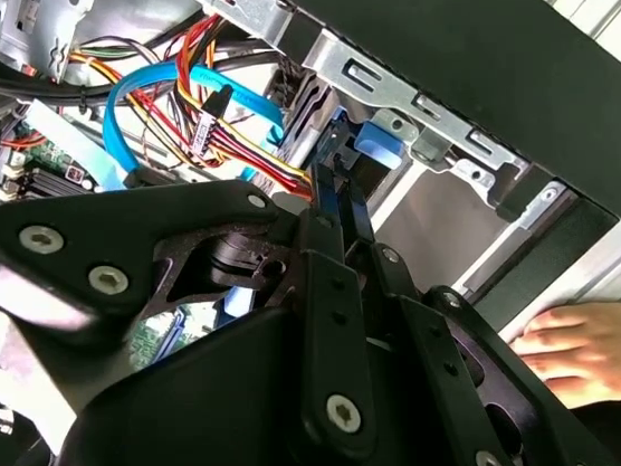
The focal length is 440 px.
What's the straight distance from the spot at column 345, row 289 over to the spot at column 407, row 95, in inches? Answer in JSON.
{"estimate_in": 2.9}
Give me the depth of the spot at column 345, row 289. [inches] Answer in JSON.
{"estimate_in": 3.7}
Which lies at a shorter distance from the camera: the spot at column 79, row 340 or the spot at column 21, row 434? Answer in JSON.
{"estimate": "spot at column 79, row 340"}
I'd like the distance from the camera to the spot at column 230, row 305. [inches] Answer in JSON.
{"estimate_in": 7.4}
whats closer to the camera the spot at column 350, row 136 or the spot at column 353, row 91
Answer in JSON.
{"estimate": "spot at column 353, row 91"}
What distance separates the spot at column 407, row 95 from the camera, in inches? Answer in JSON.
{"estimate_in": 5.4}
